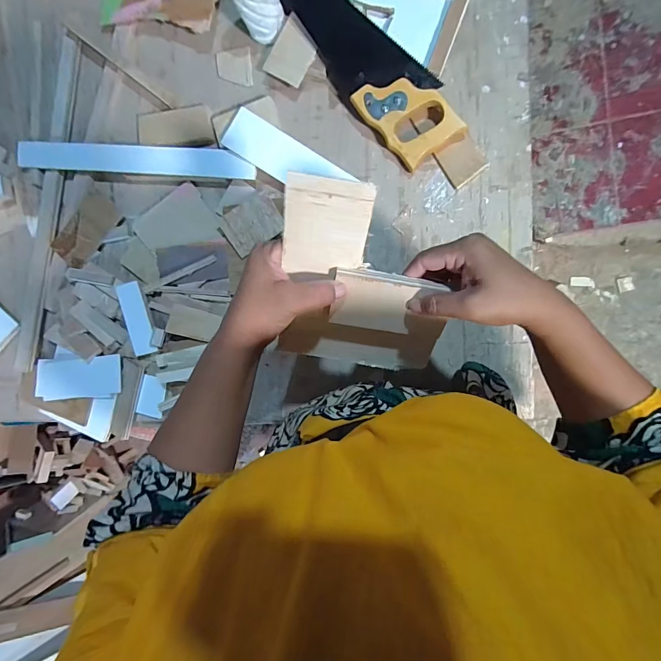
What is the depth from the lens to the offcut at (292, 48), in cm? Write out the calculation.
Opposite edges: (296, 20), (268, 74)
Physical size parallel to the image plane ≈ 9.3 cm
Size in pixels = sqrt((296 - 268)^2 + (74 - 20)^2) = 61 px
Focal length ≈ 360 px
Distance from the camera = focal length * physical size / size in pixels = 360 * 9.3 / 61 = 54.9 cm
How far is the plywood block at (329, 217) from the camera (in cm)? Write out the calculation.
Opposite edges: (325, 177), (325, 275)
Physical size parallel to the image plane ≈ 8.1 cm
Size in pixels = 275 - 177 = 98 px
Distance from the camera = focal length * physical size / size in pixels = 360 * 8.1 / 98 = 29.8 cm
